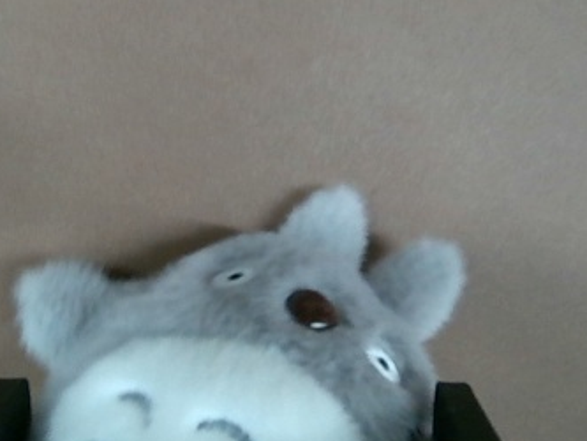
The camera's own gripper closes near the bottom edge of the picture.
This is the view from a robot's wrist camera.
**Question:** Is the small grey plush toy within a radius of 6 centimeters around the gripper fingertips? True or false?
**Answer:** True.

